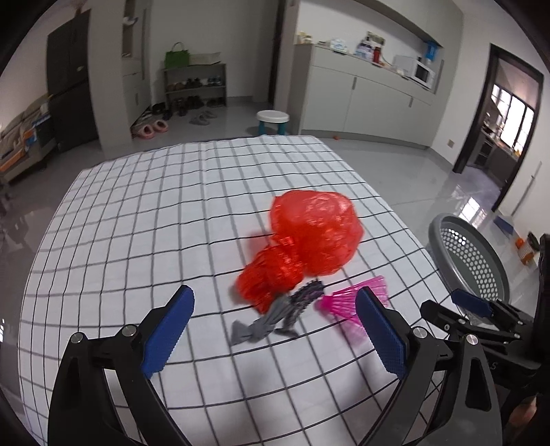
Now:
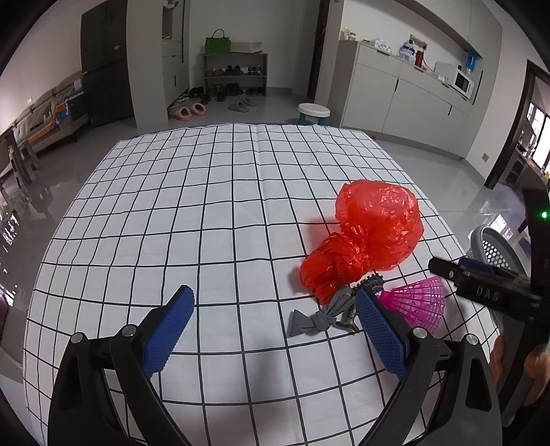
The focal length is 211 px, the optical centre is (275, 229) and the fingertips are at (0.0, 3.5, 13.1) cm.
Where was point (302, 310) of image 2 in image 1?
[242, 320]
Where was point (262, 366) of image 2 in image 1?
[211, 373]
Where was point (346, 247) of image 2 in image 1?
[276, 258]
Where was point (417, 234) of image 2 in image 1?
[356, 236]
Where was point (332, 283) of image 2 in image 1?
[267, 293]
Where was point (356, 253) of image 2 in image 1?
[286, 263]
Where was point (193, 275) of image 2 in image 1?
[147, 295]
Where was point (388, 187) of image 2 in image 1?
[315, 196]
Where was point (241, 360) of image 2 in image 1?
[192, 368]
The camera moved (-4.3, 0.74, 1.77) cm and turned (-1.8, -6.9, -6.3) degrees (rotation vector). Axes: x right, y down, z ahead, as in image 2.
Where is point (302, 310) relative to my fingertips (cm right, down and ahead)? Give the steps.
In image 1: (242, 320)
Lens distortion: too large to triangulate
Estimated depth: about 18.8 cm
Right of the camera: about 2.6 cm
Down from the camera: about 7.6 cm
Offset = (right, down, depth) - fingertips = (2.6, 7.6, 18.8) - (0.0, 3.5, 13.1) = (2.6, 4.1, 5.7) cm
Between the fingers? no
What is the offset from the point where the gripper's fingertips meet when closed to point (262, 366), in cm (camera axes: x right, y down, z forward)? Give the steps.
In image 1: (211, 373)
Lens distortion: too large to triangulate
Estimated depth: about 14.9 cm
Right of the camera: about -1.0 cm
Down from the camera: about 11.4 cm
Offset = (right, down, depth) - fingertips = (-1.0, 11.4, 14.9) - (0.0, 3.5, 13.1) = (-1.0, 7.9, 1.8) cm
Between the fingers? no
